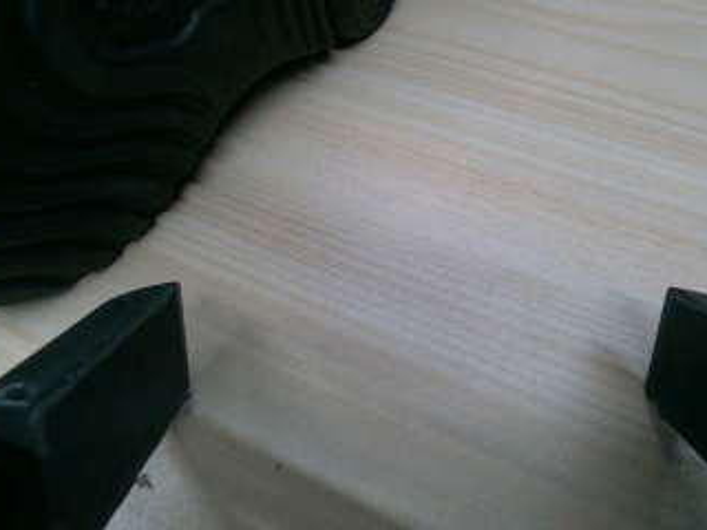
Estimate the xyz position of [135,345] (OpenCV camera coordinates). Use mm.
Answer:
(-30, 11, 67)

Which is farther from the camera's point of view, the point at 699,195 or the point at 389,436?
the point at 699,195

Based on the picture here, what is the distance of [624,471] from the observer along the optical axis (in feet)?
0.296

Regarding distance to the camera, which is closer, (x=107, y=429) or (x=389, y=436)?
(x=107, y=429)

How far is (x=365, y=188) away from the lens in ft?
0.399

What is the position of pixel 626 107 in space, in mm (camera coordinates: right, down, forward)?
(76, -44, 130)

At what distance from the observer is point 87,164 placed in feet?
0.312

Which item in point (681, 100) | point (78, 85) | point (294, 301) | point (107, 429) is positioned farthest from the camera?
point (681, 100)

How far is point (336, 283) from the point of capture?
110mm

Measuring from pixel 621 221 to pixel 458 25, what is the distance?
79mm

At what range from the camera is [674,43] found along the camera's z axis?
0.140 meters

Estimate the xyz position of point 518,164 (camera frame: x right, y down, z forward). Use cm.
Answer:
(4.3, -2.6, 12.3)

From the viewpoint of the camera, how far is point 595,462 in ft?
0.300

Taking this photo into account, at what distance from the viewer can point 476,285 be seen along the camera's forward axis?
0.356ft

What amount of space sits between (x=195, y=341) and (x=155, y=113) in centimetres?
4.9

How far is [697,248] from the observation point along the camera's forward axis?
0.110 m

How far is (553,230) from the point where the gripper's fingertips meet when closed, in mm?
39

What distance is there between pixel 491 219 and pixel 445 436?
0.171 feet

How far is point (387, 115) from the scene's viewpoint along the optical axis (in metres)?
0.132

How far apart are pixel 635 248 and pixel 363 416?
2.93 inches

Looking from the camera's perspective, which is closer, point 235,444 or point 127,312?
point 127,312

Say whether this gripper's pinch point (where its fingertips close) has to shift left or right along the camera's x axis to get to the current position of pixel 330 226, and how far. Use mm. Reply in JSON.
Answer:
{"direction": "left", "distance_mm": 18}

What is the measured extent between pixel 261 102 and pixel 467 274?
0.247ft

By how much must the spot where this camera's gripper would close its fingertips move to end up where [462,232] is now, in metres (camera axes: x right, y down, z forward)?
(0.014, -0.014, 0.003)

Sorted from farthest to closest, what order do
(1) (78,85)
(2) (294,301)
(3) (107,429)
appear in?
(2) (294,301) > (1) (78,85) > (3) (107,429)

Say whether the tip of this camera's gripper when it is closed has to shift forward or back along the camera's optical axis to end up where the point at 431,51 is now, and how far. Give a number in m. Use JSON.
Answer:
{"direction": "forward", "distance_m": 0.030}

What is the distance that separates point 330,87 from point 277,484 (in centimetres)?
10.4
